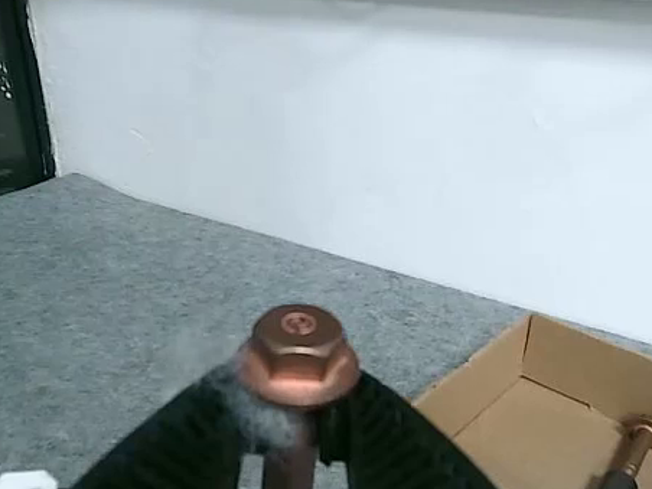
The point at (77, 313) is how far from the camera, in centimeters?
It's about 57.8 cm away.
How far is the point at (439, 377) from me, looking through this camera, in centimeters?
The camera is 50.7 cm from the point at (439, 377).
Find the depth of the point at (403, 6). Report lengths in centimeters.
Around 58.5 cm.
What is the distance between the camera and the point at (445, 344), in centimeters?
Roughly 55.6 cm from the viewpoint.
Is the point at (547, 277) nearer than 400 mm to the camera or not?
No
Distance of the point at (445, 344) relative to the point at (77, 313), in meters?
0.323 m
